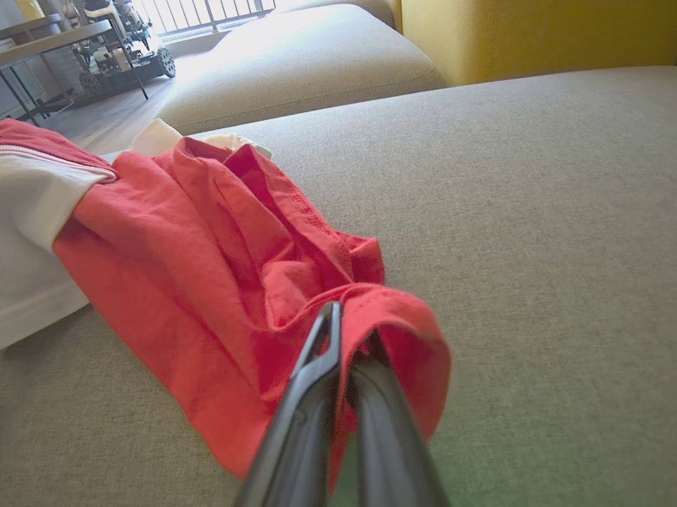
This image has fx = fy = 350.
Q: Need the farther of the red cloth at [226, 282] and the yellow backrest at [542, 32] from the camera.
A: the yellow backrest
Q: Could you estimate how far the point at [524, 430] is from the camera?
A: 119 mm
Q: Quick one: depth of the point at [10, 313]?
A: 170 mm
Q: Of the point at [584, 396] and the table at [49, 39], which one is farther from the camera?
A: the table at [49, 39]
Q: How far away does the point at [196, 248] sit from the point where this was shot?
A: 149 mm
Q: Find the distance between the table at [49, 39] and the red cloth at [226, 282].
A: 2264 mm
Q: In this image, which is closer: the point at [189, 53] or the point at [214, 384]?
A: the point at [214, 384]
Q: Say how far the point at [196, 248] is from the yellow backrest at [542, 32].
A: 521 mm
